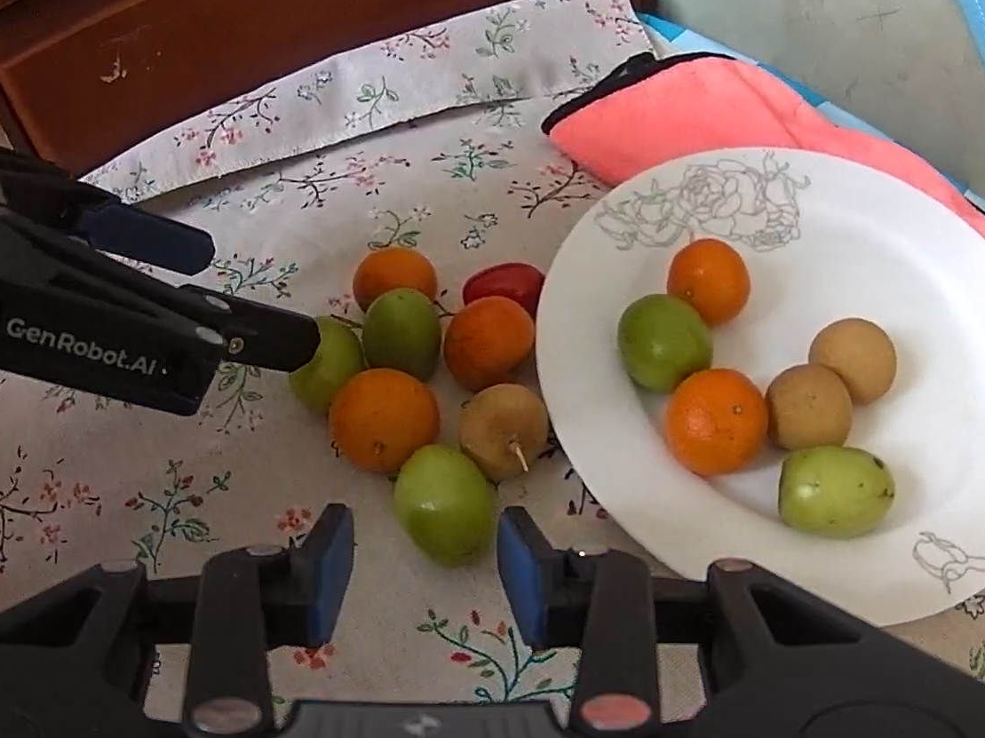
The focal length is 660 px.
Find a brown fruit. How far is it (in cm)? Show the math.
Pixel: (504, 432)
Opposite edges: (471, 459), (539, 397)
Apparent size = sqrt((539 - 471)^2 + (459 - 397)^2) = 92 px
Physical size ≈ 2.8 cm
Distance = focal length * physical size / apparent size = 660 * 2.8 / 92 = 20.1 cm
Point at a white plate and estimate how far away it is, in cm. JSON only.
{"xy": [873, 231], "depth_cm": 22.2}
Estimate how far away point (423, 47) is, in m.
0.353
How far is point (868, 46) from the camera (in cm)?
28.9
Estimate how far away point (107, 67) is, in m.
0.311
